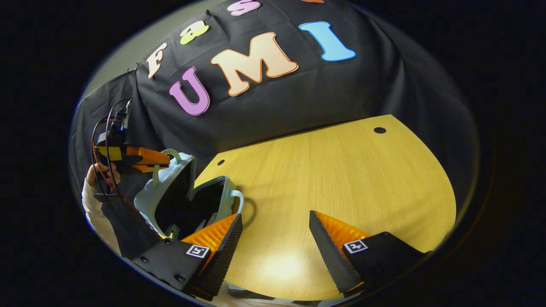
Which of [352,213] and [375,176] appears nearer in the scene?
[352,213]

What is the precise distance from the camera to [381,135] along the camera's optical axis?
43.8 centimetres

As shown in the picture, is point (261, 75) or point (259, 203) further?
point (261, 75)

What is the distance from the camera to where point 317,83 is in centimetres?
51.8

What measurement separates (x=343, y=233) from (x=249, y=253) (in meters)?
0.308

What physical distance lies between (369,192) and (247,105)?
660 millimetres

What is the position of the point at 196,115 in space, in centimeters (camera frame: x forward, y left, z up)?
(69.5, 45.8, 29.0)

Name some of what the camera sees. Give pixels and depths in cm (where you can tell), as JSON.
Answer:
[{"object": "suitcase", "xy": [149, 198]}, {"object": "bare table", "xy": [341, 170], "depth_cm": 40.1}]

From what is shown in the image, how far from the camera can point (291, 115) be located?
25.45 inches

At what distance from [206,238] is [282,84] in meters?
0.660

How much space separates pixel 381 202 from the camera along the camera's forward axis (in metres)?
0.250

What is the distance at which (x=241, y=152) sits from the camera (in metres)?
0.797

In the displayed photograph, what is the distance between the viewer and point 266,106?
63.1 cm

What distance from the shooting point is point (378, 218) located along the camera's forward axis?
8.66 inches

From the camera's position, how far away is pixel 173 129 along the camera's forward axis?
2.573 ft

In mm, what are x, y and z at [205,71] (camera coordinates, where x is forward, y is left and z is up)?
(533, 365, 527)

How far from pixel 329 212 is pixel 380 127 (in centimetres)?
50.9

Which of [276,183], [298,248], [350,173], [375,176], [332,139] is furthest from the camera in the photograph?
[332,139]
